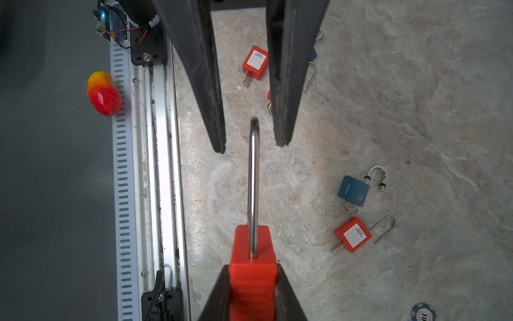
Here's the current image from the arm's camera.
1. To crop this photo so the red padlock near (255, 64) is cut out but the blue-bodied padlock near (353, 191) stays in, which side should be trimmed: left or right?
left
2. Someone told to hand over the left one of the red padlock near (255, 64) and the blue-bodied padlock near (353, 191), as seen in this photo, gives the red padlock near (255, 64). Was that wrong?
no
